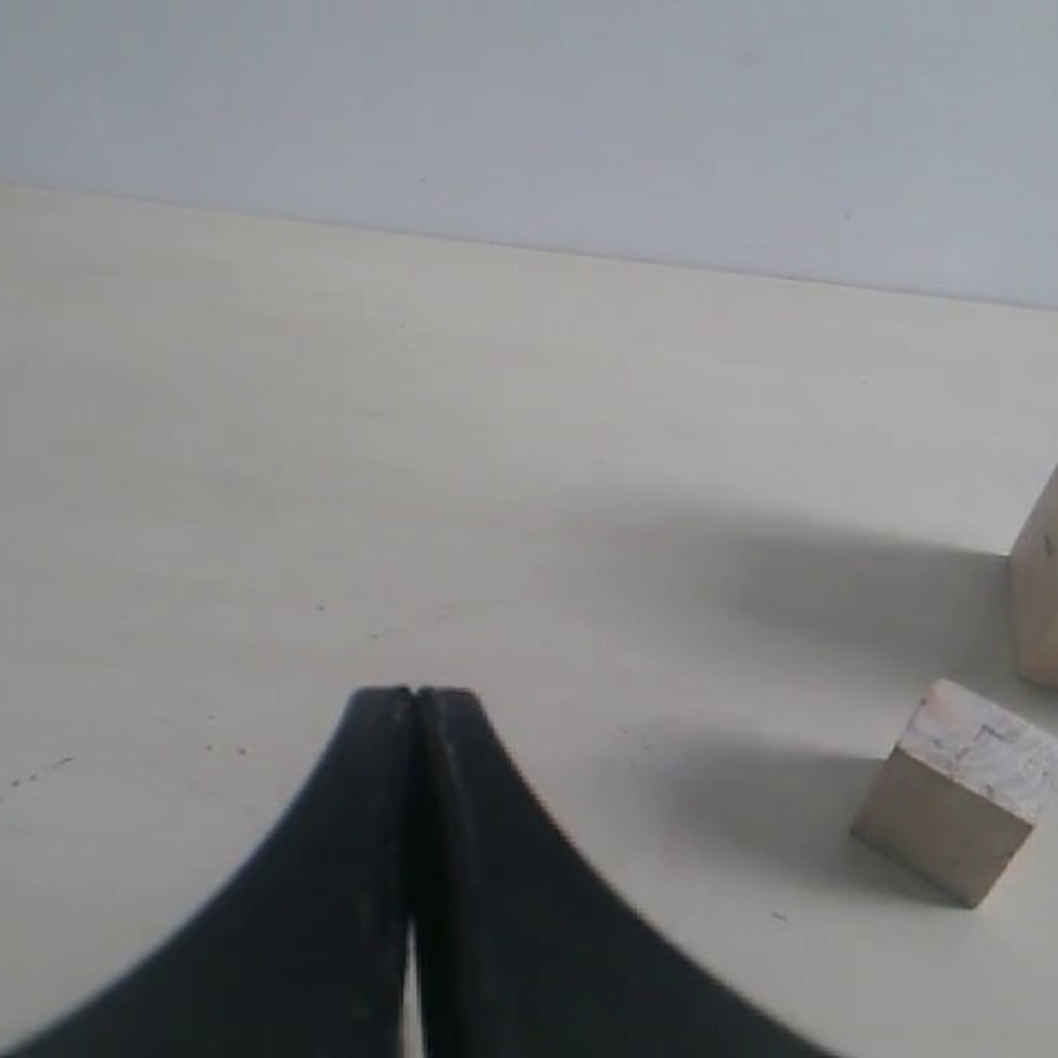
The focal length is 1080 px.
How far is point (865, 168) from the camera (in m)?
0.625
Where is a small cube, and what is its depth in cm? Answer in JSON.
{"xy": [962, 787], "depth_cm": 29.7}
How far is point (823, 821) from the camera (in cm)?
33.2
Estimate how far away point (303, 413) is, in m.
0.486
